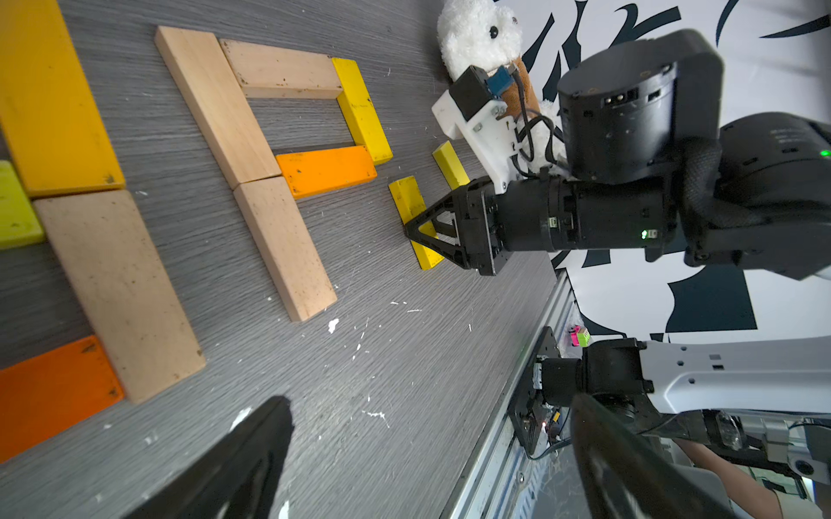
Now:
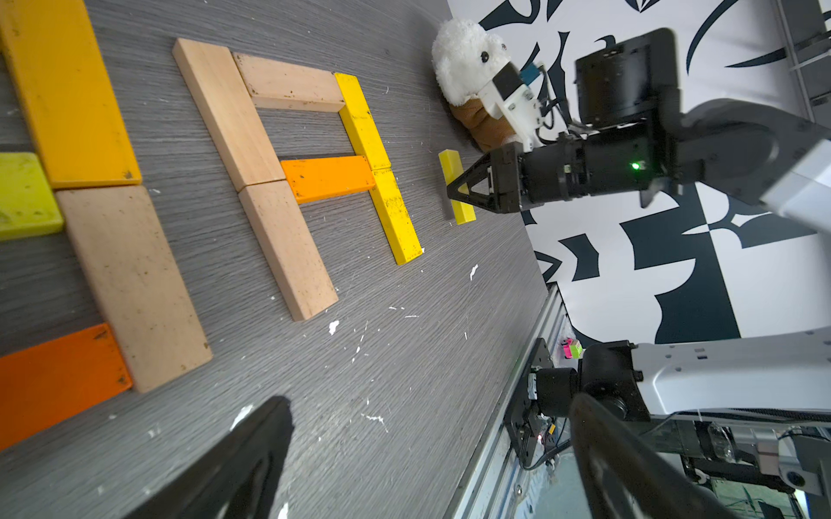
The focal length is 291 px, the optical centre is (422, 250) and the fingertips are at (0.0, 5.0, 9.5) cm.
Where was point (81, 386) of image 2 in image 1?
[72, 399]
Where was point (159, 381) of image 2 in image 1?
[152, 391]
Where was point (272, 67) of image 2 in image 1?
[263, 53]
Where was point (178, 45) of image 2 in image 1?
[160, 33]
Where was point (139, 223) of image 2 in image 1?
[124, 230]
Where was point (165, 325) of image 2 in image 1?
[156, 334]
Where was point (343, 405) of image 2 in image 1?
[343, 403]
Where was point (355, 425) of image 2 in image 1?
[355, 422]
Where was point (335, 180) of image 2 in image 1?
[334, 172]
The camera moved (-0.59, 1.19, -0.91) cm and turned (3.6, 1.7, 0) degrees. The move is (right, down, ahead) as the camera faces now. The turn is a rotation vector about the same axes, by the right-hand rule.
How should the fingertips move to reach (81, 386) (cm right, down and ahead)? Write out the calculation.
Match in image 1: (72, 399)
Lens distortion: small
Without the rotation = (72, 399) rotated by (-3.6, -1.7, 0) degrees = (37, 429)
Shift in x = 37 − 81 = -44 px
Pixels from centre = 37 − 422 = -385 px
Depth = (focal length × move right − pixels from centre × move ahead) ÷ shift = (291 × (-0.59) − (-385) × (-0.91)) ÷ (-44) = (-171.69 − 350.35) ÷ (-44) = -522.04 ÷ (-44) = 11.9 cm
Right of the camera ≈ -14.0 cm
Down from the camera ≈ 5.2 cm
From the fingertips = (right, down, depth) − fingertips = (-14.0, 5.2, 11.9) − (0.0, 5.0, 9.5) = (-14.0, 0.2, 2.4) cm
If I closed now, would that point be between the fingertips? no
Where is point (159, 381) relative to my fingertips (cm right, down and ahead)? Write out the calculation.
Match in image 1: (152, 391)
Lens distortion: small
Without the rotation = (152, 391) rotated by (-3.6, -1.7, 0) degrees = (126, 419)
Shift in y = 419 − 381 = 38 px
Pixels from centre = 419 − 250 = 169 px
Depth = (focal length × move down − pixels from centre × move ahead) ÷ shift = (291 × 1.19 − 169 × (-0.91)) ÷ 38 = (346.29 − (-153.79)) ÷ 38 = 500.08 ÷ 38 = 13.2 cm
Right of the camera ≈ -12.0 cm
Down from the camera ≈ 5.6 cm
From the fingertips = (right, down, depth) − fingertips = (-12.0, 5.6, 13.2) − (0.0, 5.0, 9.5) = (-12.0, 0.6, 3.7) cm
If I closed now, would that point be between the fingertips? no
